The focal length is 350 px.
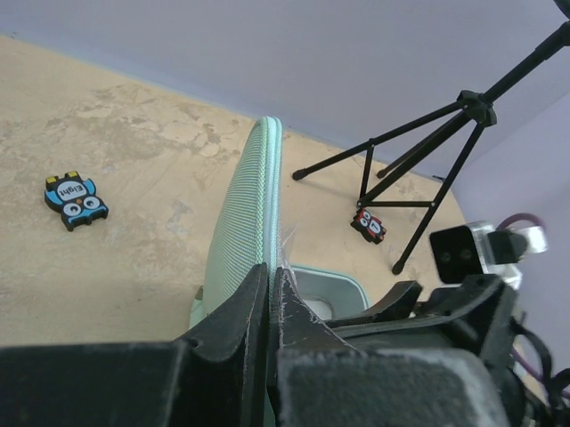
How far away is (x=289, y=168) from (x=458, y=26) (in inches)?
15.74

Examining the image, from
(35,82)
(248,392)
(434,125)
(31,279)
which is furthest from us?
(434,125)

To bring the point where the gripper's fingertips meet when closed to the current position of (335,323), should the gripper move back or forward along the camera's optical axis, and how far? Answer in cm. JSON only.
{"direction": "forward", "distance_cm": 6.2}

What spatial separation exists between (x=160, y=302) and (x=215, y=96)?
1.362 ft

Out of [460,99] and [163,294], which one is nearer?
[163,294]

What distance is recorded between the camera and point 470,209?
3.099 feet

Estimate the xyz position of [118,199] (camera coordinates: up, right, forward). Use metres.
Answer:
(0.022, -0.231, 0.462)

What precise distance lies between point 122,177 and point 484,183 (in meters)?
0.879

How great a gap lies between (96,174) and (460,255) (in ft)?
1.473

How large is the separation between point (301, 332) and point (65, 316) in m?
0.381

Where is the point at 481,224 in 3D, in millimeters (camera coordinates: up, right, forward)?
(-6, 132, 239)

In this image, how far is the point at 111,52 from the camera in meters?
0.575

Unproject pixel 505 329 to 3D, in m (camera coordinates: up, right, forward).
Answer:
(-0.062, 0.117, 0.187)

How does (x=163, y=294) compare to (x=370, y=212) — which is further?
(x=370, y=212)

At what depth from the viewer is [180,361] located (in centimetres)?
3.5

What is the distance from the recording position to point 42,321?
1.152ft

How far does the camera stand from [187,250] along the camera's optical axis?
475 mm

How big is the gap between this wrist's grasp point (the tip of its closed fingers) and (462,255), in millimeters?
162

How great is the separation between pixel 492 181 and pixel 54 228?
961 mm

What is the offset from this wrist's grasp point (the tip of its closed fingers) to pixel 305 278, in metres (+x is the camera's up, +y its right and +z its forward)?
(-0.061, 0.029, 0.325)

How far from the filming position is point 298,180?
0.667 m

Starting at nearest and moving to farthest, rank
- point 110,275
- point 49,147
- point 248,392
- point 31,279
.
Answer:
1. point 248,392
2. point 31,279
3. point 110,275
4. point 49,147

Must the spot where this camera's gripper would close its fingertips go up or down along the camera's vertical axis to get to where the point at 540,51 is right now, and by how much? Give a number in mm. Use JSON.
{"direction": "up", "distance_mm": 226}

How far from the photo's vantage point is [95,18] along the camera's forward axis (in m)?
0.532

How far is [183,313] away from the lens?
1.407 feet

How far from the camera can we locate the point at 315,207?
65.2 cm

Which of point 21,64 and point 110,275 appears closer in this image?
point 110,275
